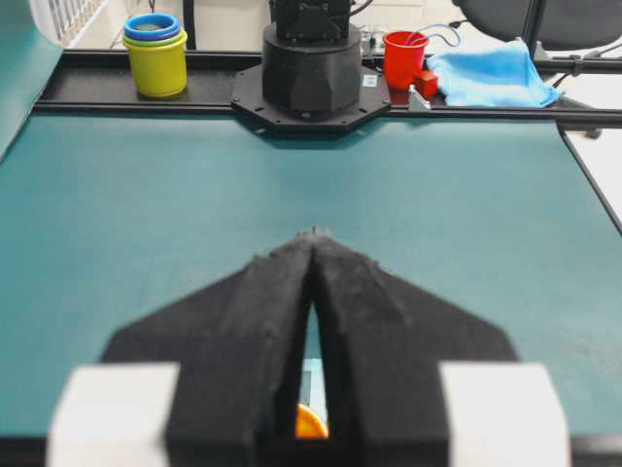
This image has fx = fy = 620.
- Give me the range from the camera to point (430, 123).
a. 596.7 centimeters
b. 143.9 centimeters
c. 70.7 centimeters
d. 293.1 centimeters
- c
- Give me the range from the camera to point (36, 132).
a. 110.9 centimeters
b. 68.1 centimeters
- b
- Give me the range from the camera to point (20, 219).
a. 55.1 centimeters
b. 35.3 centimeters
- a
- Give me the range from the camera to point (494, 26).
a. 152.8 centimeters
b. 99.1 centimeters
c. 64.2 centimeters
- a
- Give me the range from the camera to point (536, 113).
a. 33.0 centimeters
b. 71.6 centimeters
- b
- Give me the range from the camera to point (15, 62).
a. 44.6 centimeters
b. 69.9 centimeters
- b
